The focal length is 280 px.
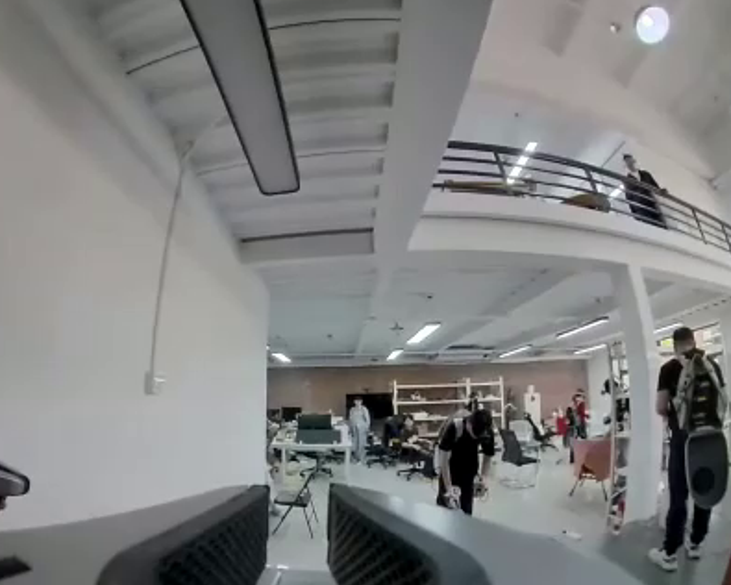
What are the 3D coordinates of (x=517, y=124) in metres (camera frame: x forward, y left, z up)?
(2.891, -1.694, 1.851)

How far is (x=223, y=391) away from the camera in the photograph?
66.33 inches

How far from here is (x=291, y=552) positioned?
6.358ft

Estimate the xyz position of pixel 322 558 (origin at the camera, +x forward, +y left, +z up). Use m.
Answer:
(1.919, 0.279, -2.505)

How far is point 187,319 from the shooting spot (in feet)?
4.337

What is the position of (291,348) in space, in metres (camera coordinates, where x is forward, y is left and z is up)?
(5.376, 1.465, -1.112)

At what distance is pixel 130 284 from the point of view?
2.876 feet

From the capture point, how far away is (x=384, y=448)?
5633 mm

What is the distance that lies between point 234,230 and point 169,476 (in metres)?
1.881

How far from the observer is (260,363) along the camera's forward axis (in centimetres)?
272.3

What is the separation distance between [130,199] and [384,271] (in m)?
2.067

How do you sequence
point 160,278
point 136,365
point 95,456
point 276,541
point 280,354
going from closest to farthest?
point 95,456
point 136,365
point 160,278
point 276,541
point 280,354

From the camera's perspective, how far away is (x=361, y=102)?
133.3 cm

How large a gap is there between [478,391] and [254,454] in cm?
523.8

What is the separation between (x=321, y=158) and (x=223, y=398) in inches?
67.05

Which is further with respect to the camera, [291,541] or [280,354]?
[280,354]

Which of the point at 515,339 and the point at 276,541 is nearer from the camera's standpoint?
the point at 276,541

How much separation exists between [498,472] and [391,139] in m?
5.776

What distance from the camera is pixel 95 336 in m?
0.654

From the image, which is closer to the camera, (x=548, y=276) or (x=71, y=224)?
(x=71, y=224)

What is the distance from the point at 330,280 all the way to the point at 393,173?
1807 mm

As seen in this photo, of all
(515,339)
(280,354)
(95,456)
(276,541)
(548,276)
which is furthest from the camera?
(515,339)

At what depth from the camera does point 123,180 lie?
0.859 meters
